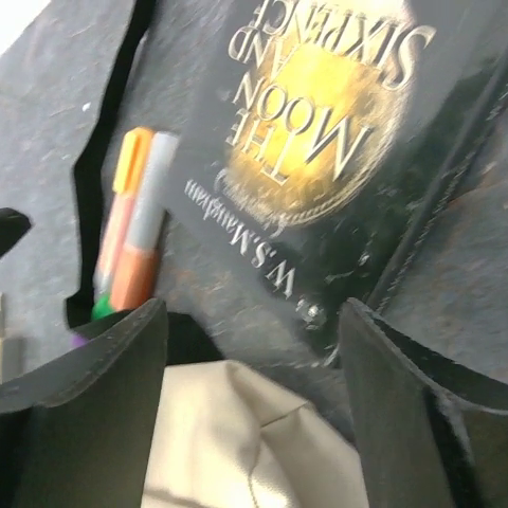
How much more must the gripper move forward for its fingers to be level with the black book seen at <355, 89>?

2.9 inches.

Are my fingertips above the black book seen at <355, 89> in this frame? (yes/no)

No.

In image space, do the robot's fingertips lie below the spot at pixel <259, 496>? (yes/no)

No.

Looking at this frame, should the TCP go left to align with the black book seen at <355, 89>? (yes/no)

No.

